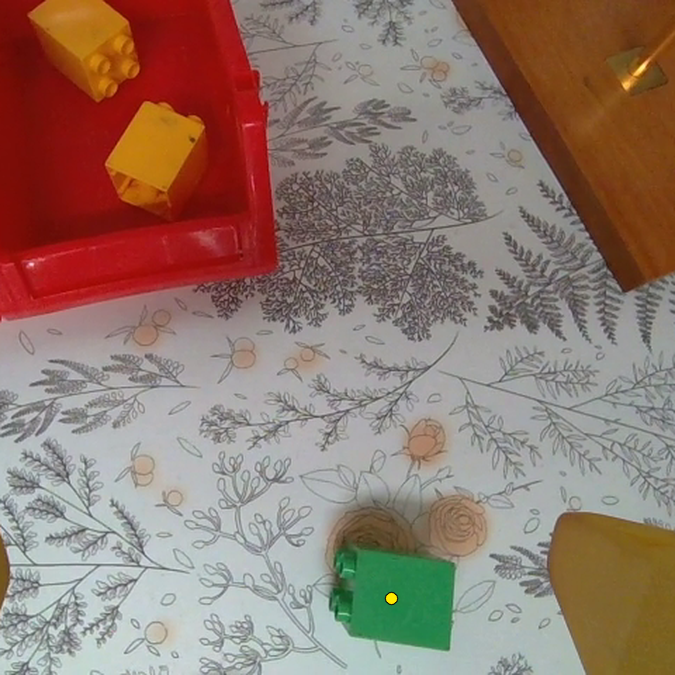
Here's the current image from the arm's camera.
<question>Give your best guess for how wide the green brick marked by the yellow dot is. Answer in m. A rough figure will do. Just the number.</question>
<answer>0.03</answer>
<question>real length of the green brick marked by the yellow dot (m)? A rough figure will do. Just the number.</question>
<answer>0.05</answer>
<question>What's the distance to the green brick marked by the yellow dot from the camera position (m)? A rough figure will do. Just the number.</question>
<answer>0.21</answer>
